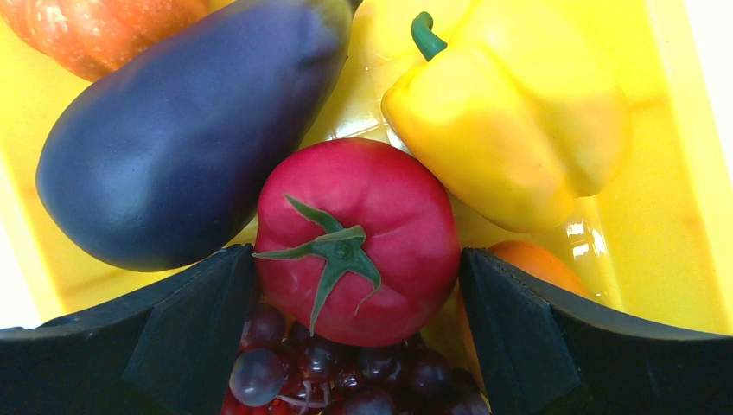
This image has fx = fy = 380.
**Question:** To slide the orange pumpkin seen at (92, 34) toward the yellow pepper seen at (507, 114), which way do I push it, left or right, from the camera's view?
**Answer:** Right.

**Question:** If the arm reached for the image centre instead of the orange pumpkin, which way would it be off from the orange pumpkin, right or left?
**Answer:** Right.

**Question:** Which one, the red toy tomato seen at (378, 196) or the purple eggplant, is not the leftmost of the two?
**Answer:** The red toy tomato.

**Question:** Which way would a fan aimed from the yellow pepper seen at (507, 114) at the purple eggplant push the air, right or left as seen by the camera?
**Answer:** Left.

